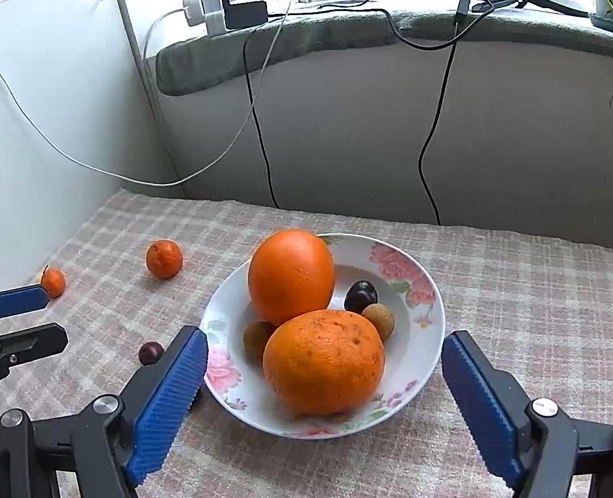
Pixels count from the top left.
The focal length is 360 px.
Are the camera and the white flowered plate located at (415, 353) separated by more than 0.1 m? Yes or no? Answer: Yes.
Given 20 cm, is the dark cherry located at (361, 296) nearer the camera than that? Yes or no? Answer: No.
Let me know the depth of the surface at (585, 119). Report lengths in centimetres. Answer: About 29.8 cm.
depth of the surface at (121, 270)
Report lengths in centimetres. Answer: About 39.1 cm.
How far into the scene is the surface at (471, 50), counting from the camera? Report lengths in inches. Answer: About 12.5 in.
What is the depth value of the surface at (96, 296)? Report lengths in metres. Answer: About 0.364 m.
